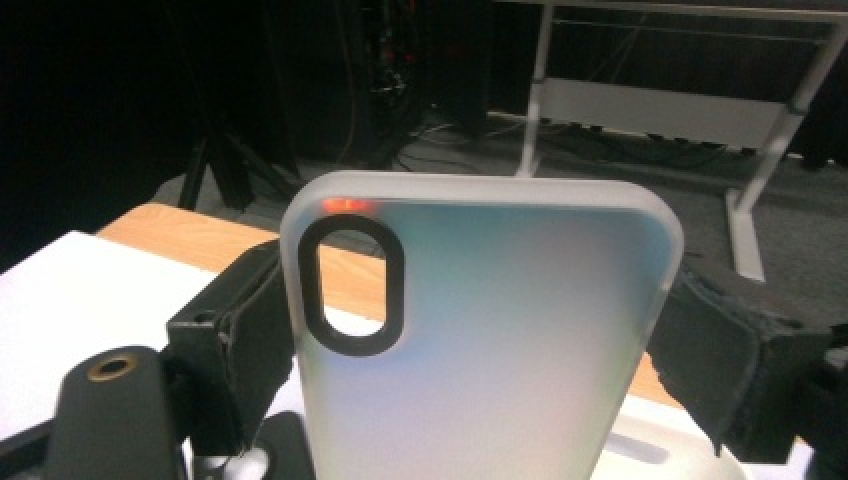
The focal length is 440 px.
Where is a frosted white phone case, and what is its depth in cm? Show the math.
Position in the image: (475, 395)
Opposite edges: (293, 326), (653, 326)
Apparent span = 653 - 293 = 360 px
Physical span ≈ 6.7 cm
Depth = focal length · physical span / apparent span = 440 · 6.7 / 360 = 8.2 cm
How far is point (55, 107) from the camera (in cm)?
111.4
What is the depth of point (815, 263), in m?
1.33
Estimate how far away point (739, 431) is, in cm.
7.0
